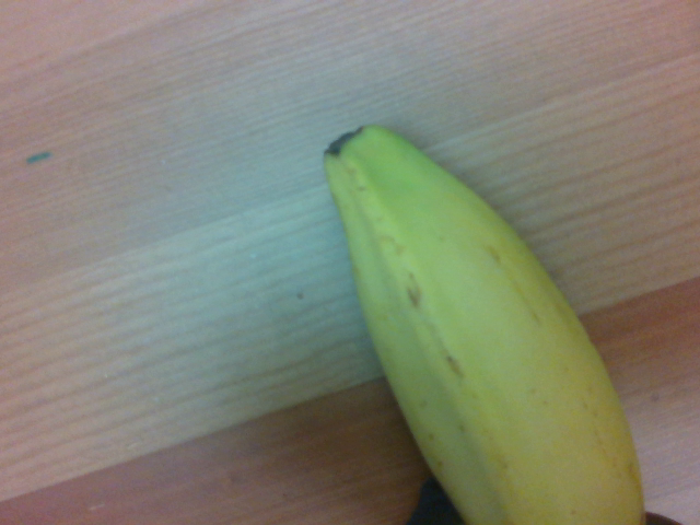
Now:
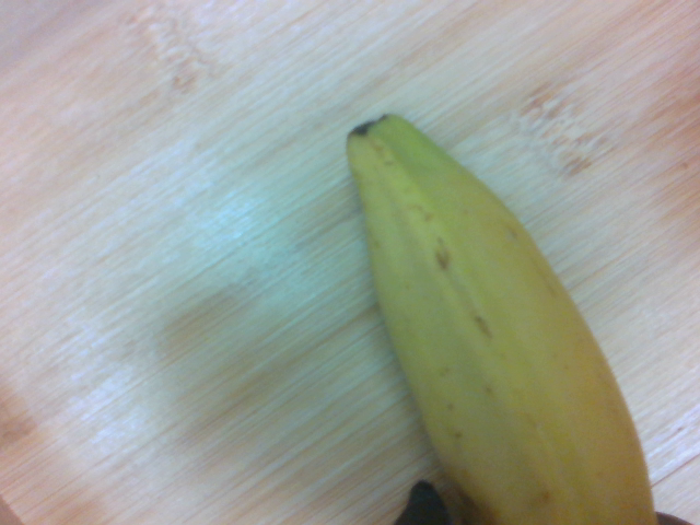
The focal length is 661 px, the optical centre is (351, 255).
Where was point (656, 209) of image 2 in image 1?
out of view
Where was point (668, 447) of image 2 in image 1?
out of view
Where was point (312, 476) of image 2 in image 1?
out of view
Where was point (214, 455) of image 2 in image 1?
out of view
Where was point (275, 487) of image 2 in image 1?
out of view
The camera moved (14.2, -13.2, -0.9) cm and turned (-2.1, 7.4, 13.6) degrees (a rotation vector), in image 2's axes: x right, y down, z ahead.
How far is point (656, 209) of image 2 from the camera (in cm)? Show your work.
Match in image 1: out of view, so can't triangulate
Estimated depth ≈ 14.6 cm
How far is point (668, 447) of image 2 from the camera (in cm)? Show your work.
Match in image 1: out of view, so can't triangulate
Estimated depth ≈ 14.9 cm
